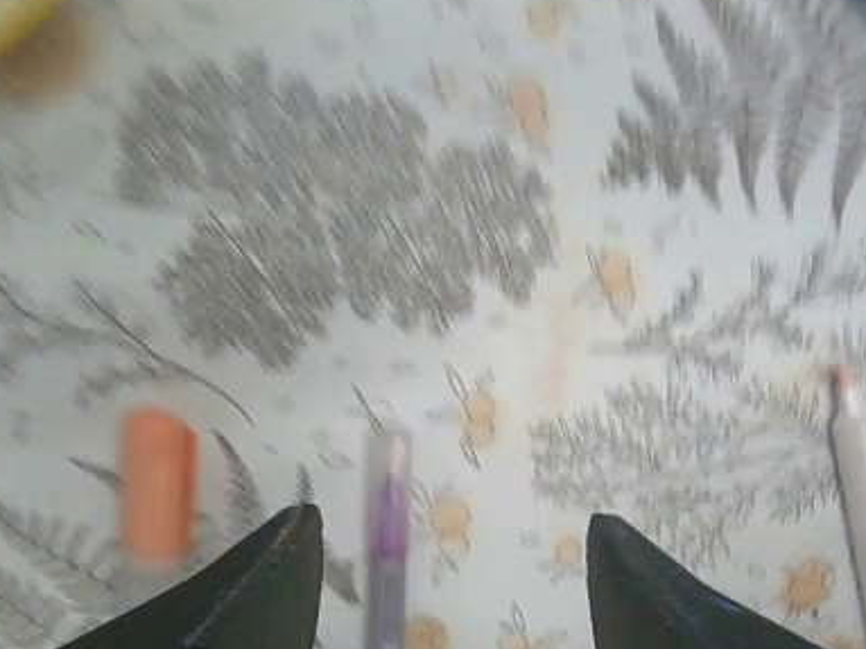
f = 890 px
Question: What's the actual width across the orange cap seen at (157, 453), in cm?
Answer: 2 centimeters

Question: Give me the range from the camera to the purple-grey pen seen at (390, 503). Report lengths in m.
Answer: 0.28 meters

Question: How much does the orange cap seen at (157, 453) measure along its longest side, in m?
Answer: 0.04 meters

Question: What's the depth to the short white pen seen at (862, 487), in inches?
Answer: 12 inches

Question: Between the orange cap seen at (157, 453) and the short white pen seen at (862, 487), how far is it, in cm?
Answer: 23 centimeters

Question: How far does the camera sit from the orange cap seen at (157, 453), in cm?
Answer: 25 centimeters

